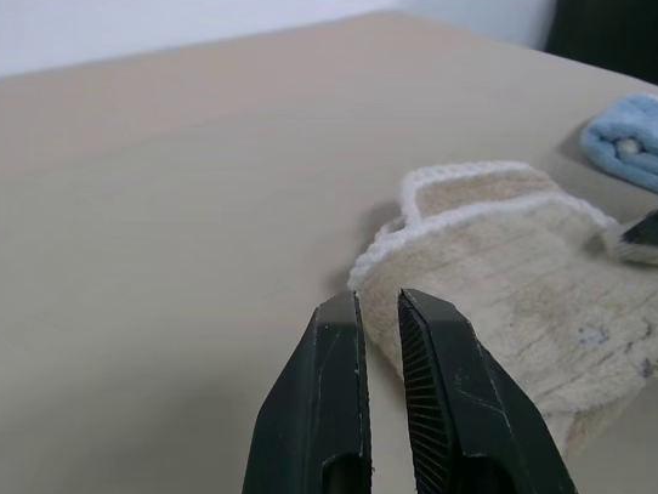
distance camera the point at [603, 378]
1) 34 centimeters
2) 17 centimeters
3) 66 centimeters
2) 17 centimeters
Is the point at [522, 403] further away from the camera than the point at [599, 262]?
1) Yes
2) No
2) No
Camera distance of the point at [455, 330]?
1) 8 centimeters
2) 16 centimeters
1) 8 centimeters
